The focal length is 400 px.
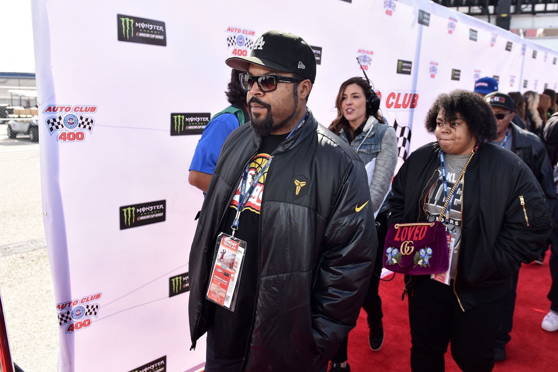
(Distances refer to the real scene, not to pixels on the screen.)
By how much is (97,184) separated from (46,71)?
635mm

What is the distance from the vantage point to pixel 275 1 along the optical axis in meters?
2.96

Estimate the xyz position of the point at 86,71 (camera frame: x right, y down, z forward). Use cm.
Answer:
(-102, -61, 210)

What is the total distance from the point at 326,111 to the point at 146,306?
2.24 metres

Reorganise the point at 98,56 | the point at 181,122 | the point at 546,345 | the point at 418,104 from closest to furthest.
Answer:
the point at 98,56
the point at 181,122
the point at 546,345
the point at 418,104

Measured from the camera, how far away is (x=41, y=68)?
6.36 feet

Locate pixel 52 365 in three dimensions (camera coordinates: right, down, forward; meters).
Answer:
(-1.64, 1.30, 2.88)

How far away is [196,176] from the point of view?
2.20 metres

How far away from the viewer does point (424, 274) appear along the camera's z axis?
7.14 ft

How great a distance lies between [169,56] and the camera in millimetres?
2436

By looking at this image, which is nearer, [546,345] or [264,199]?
[264,199]

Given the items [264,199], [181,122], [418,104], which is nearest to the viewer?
[264,199]

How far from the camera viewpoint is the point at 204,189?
225 cm

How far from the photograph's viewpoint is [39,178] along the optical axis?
8219 mm

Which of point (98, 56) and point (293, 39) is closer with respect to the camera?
point (293, 39)

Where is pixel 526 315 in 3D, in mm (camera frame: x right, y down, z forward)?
(2306, 1207, 3699)

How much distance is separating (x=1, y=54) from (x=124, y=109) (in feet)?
2.21

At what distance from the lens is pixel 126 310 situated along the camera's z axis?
2459 mm

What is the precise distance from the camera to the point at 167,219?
262 centimetres

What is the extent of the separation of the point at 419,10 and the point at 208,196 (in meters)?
3.80

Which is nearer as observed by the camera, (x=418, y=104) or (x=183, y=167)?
(x=183, y=167)

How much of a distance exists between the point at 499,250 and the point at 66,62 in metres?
2.40

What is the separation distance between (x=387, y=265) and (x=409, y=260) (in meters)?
0.15
